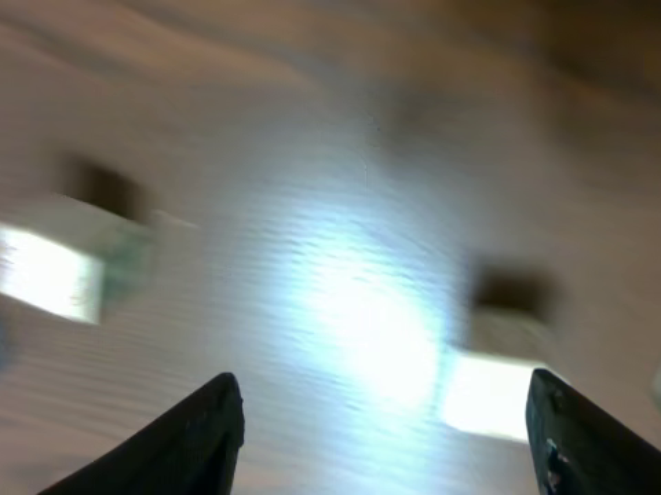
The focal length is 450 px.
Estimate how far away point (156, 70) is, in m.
0.146
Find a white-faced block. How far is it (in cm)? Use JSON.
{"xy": [64, 252], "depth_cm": 14.5}
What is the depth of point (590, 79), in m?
0.129
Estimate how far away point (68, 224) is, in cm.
15.8
